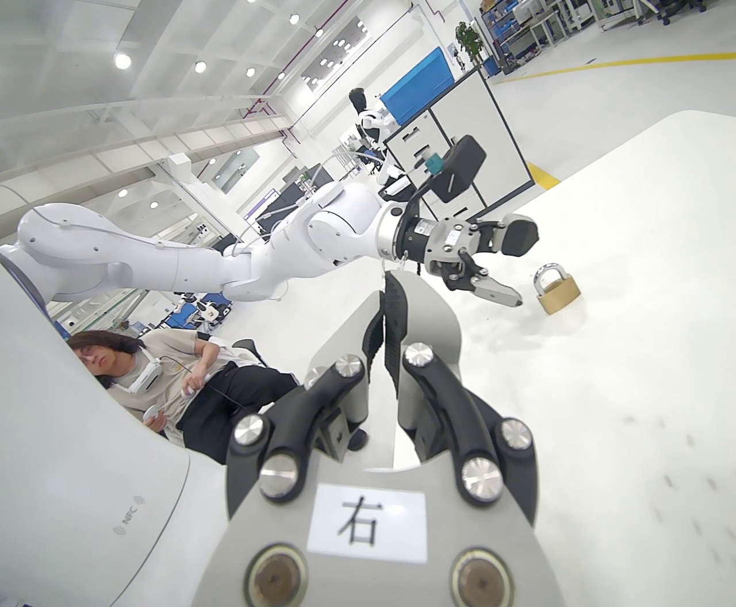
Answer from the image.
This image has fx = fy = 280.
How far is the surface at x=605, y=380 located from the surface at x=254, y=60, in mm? 6207 mm
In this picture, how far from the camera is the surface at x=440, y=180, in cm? 26.1 cm
